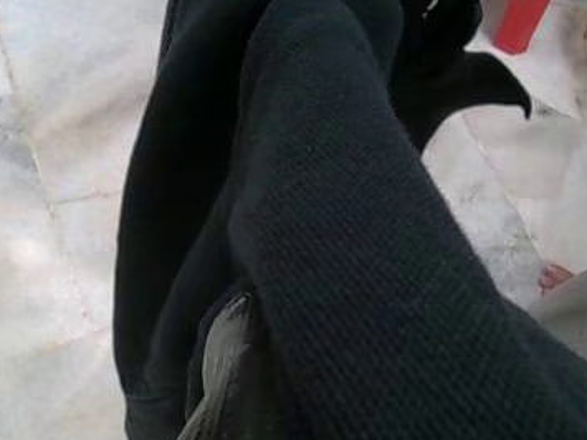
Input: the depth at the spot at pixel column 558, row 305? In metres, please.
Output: 0.457 m.
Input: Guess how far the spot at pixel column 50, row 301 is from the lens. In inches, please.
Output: 32.3 in.
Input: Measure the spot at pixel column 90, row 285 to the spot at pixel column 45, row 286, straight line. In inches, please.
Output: 2.1 in.
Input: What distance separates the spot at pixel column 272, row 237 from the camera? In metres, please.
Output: 0.068 m.
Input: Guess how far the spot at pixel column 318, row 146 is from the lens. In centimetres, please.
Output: 7.6 cm.
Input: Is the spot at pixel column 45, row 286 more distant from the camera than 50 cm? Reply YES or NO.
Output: YES.
